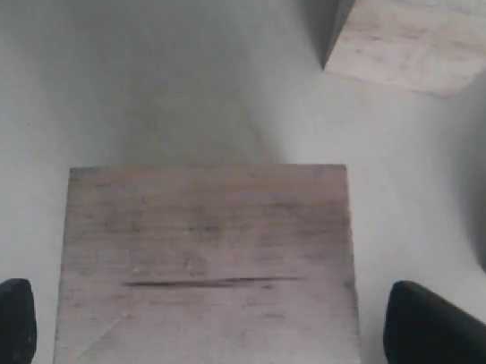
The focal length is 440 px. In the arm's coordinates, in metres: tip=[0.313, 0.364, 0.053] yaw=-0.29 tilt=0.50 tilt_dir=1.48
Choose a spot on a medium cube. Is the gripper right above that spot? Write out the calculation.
Medium cube: at (414, 36)
Going straight down, the gripper lands at: (207, 306)
Gap right in the image ≈ 0.073 m
Gap up in the image ≈ 0.098 m
Image right, in the arm's axes = (cos(yaw), sin(yaw)) = (cos(-0.29), sin(-0.29)) = (0.958, -0.286)
Image up, in the arm's axes = (-sin(yaw), cos(yaw)) = (0.286, 0.958)
Move = gap right * image right + gap up * image up = 0.073 * (0.958, -0.286) + 0.098 * (0.286, 0.958) = (0.098, 0.073) m
Target = tip + move = (0.313, 0.364) + (0.098, 0.073) = (0.411, 0.437) m
Distance to move = sqrt(0.098^2 + 0.073^2) = 0.122 m
Lined up (within 0.02 m)? 0.122 >= 0.02, so no
